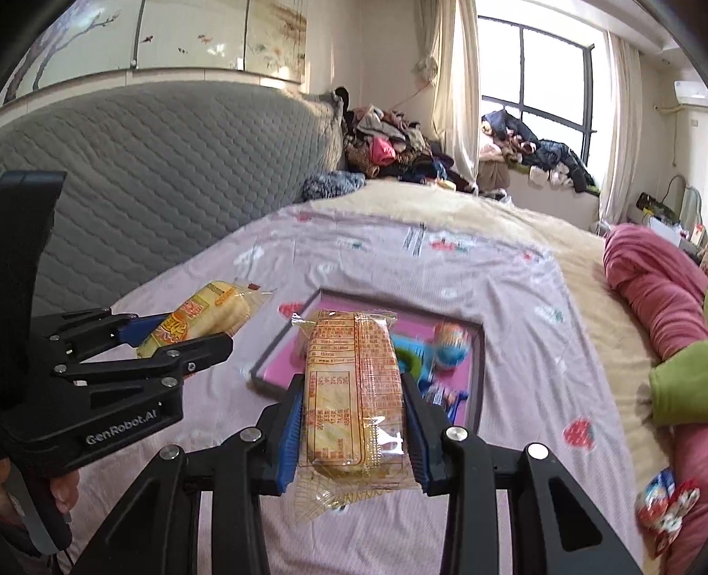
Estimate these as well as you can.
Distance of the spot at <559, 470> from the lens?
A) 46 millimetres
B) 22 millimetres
A
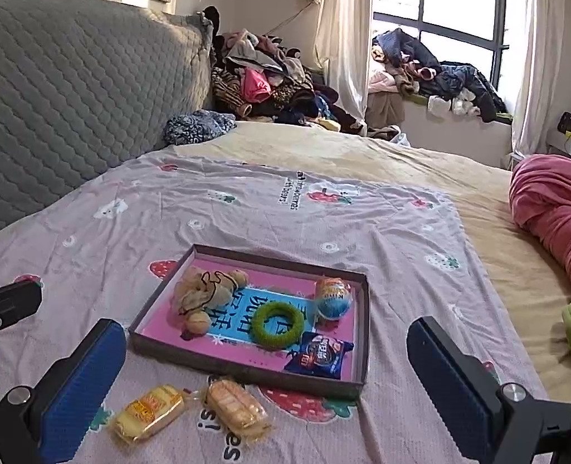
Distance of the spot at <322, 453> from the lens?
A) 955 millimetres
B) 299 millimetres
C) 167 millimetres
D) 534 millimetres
B
